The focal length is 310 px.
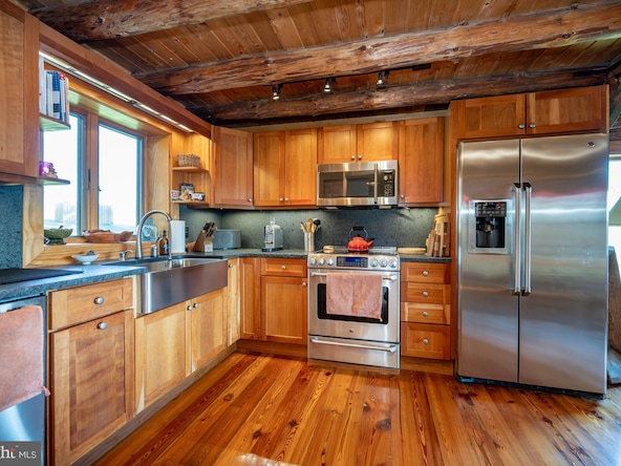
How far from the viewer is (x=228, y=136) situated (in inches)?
126

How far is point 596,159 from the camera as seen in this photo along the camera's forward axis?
7.30 ft

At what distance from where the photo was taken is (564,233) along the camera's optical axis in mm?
2273

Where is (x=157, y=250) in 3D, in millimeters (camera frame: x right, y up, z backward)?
(-1312, -150, -2571)

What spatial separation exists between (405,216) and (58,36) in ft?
9.90

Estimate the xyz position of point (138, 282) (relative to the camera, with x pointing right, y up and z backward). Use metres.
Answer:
(-1.00, -0.29, -1.74)

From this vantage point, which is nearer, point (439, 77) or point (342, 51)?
point (342, 51)

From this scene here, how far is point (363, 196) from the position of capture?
9.85 ft

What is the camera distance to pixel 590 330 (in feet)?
7.38

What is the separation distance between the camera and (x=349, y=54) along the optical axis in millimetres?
2126

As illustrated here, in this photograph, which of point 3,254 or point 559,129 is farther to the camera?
point 559,129

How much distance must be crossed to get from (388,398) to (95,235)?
7.89 ft

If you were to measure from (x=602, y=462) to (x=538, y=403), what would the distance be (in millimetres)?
584

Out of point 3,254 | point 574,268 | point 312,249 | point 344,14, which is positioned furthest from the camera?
point 312,249

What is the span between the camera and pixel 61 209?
2.07m

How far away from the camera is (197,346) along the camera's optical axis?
2312 millimetres

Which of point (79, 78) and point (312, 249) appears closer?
point (79, 78)

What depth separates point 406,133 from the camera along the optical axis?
297 centimetres

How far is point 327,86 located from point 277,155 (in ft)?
3.44

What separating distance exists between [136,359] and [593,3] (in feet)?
10.9

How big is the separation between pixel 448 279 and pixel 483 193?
740mm

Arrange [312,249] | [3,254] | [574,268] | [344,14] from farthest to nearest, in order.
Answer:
[312,249] → [574,268] → [344,14] → [3,254]

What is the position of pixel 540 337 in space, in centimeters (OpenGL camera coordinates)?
(170, -77, -231)
